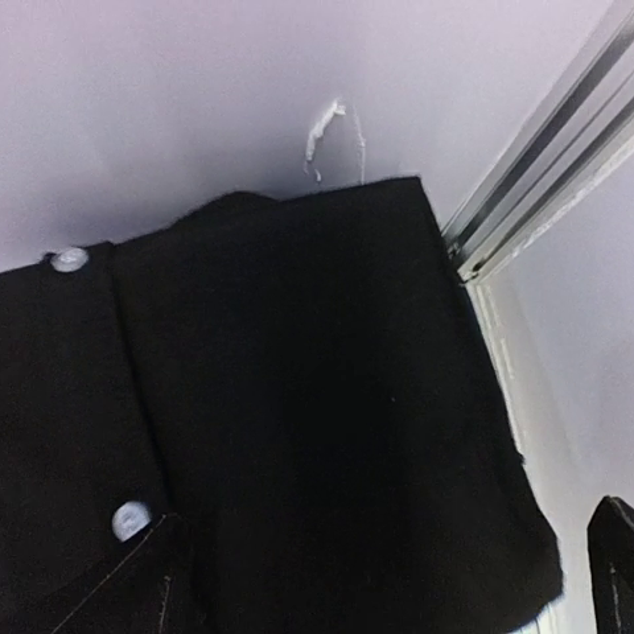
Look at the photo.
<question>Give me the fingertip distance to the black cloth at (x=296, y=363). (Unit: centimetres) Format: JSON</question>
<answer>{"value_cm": 6.4}</answer>
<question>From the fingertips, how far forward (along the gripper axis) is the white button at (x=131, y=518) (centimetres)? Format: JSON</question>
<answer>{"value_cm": 1.3}</answer>
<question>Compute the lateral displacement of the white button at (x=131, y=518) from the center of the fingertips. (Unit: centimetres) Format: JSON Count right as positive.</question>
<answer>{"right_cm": -7.4}</answer>
